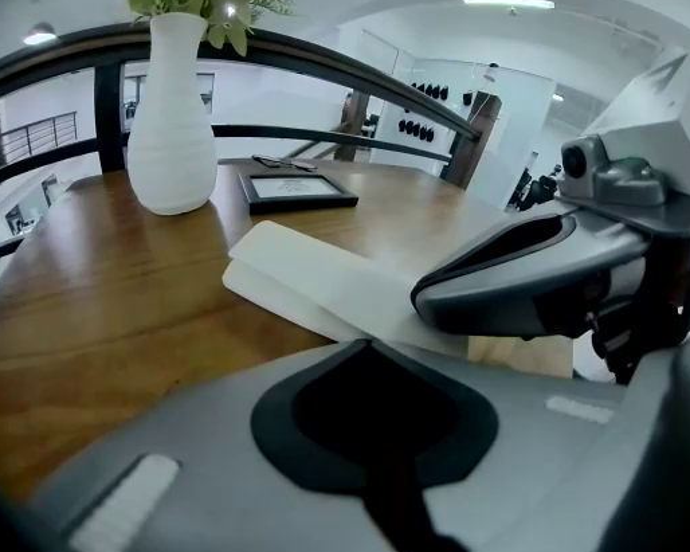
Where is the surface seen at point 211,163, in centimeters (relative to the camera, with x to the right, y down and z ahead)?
(-15.7, -12.3, 18.9)

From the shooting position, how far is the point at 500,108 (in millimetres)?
775

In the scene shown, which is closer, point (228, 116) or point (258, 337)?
point (258, 337)

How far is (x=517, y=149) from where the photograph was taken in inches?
71.61

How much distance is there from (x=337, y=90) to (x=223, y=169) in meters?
3.005

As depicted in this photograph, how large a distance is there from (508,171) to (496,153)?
0.310 m

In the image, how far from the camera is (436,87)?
224.4 centimetres

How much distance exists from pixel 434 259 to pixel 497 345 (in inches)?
4.44

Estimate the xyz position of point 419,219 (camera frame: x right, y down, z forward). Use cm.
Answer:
(11.8, -8.8, 29.6)

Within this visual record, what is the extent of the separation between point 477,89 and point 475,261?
3.687m

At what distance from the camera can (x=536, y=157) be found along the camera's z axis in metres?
2.211

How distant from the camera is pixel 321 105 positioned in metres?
1.629

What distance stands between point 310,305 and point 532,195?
4.304 metres

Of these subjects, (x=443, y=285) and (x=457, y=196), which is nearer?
(x=443, y=285)

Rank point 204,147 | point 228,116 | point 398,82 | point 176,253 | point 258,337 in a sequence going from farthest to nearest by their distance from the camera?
point 228,116 → point 398,82 → point 204,147 → point 176,253 → point 258,337

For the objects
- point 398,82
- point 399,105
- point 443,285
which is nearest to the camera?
point 443,285

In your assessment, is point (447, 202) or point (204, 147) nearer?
point (204, 147)

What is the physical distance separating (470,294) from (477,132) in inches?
55.07

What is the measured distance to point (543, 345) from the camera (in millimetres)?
143

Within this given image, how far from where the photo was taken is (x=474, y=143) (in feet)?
3.094

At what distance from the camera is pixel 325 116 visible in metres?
1.729

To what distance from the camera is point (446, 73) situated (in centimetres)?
200.0

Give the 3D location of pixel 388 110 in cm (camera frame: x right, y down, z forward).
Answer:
(75.0, -298.3, 287.1)
